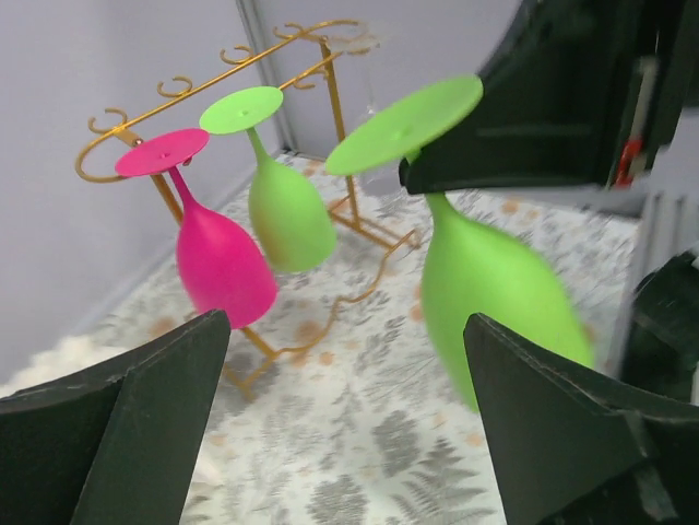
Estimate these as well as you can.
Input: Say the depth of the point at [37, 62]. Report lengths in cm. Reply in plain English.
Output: It's 55.3 centimeters away.
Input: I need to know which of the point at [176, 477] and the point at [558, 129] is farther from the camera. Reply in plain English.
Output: Farther: the point at [558, 129]
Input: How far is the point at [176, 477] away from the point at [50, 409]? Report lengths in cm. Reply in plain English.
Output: That's roughly 5.3 centimeters.
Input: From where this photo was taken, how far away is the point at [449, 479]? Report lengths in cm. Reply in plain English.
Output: The point at [449, 479] sits about 44.3 centimeters away.
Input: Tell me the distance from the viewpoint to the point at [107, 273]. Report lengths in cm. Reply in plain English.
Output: It's about 72.2 centimeters away.
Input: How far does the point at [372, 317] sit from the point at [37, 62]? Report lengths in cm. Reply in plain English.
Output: roughly 56.1 centimeters
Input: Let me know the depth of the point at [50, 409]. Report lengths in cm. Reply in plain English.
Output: That's 6.6 centimeters.
